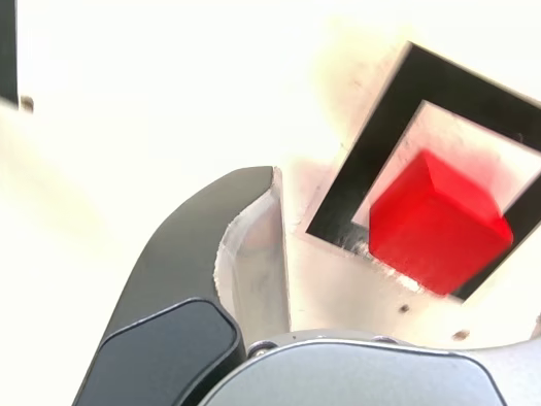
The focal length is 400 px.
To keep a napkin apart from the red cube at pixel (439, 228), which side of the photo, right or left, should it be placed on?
Left
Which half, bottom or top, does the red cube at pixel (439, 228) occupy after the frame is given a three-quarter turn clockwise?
Top
